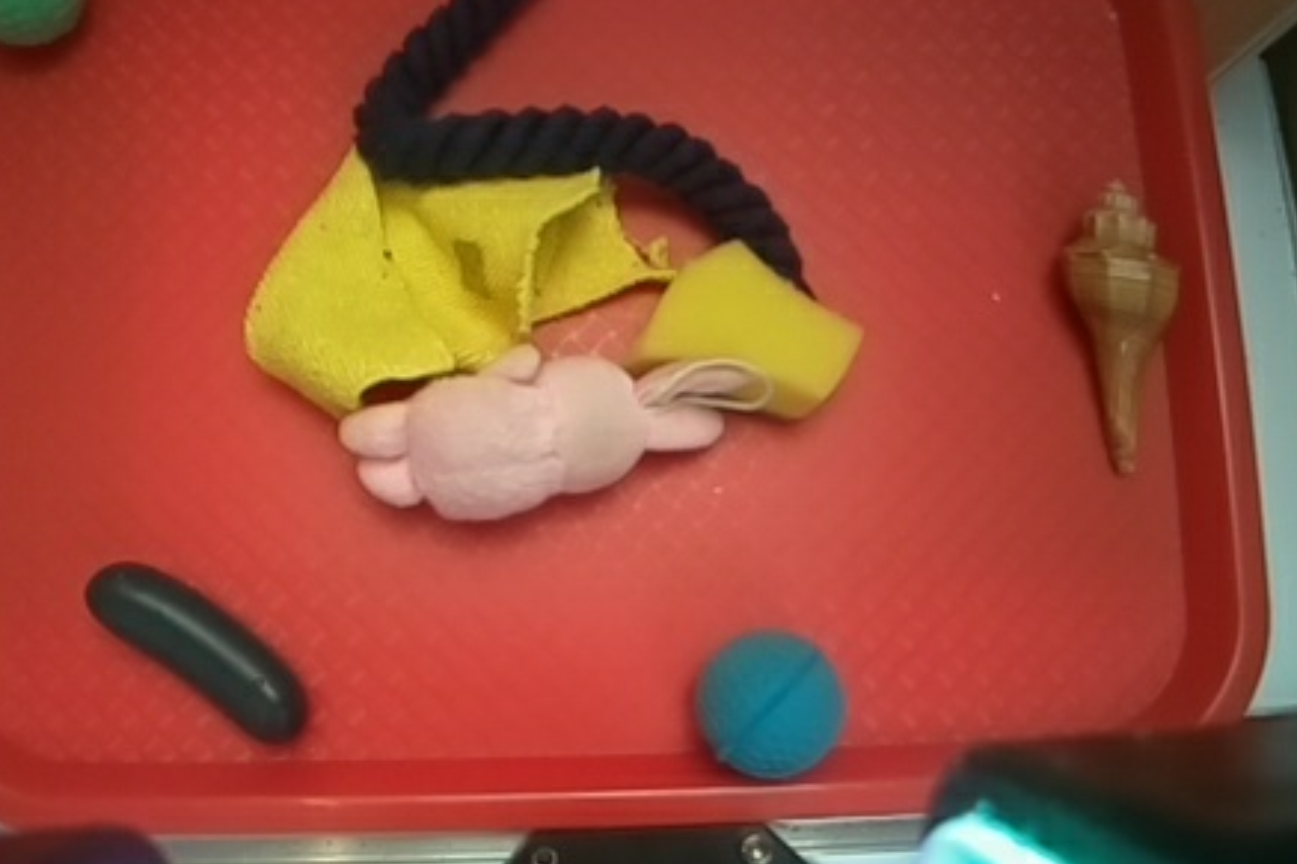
Depth to the ball, please.
Answer: 26.6 centimeters.
Planning a pinch grasp on the ball: how wide is it?
Answer: 4.0 centimeters.
